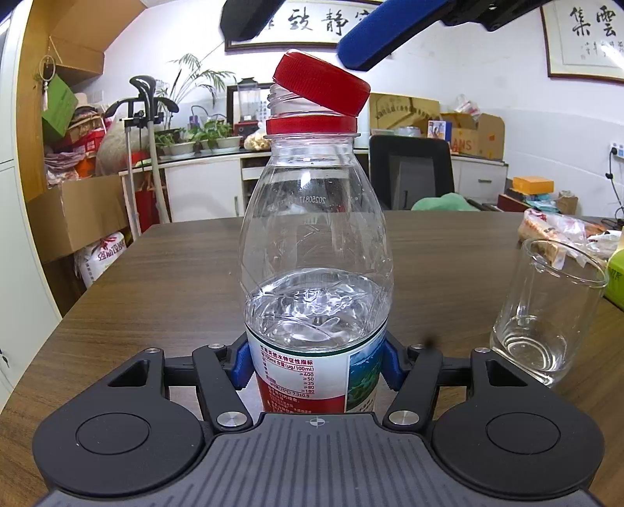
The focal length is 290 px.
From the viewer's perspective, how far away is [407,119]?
190.1 centimetres

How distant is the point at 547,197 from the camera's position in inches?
46.10

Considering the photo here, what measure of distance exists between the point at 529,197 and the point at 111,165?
7.608 feet

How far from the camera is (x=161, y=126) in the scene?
5.027 ft

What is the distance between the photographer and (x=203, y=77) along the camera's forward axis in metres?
1.469

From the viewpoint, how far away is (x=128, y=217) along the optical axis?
1405 mm

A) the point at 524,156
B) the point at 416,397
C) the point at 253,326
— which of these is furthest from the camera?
the point at 524,156

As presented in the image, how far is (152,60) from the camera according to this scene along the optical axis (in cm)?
144.9

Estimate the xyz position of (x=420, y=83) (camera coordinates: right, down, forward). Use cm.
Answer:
(77.1, -136.9, 180.0)

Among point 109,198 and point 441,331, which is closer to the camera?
point 441,331

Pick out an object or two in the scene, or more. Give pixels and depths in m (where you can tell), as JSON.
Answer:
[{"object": "red cap", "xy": [322, 84], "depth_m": 0.067}, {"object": "wooden table", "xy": [156, 280], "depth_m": 0.317}, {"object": "empty glass", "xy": [546, 312]}, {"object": "black office chair", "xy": [410, 172], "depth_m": 1.330}, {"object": "green box", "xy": [617, 278]}, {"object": "clear water bottle", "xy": [316, 250]}]

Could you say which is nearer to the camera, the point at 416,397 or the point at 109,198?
the point at 416,397

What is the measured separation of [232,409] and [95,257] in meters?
1.548

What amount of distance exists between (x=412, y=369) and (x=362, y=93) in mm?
84

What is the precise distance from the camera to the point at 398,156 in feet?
4.215

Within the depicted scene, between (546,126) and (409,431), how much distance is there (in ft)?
6.180

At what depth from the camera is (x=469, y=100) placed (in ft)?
5.140

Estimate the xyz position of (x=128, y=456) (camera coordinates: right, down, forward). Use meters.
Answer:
(-0.041, 0.042, 0.043)
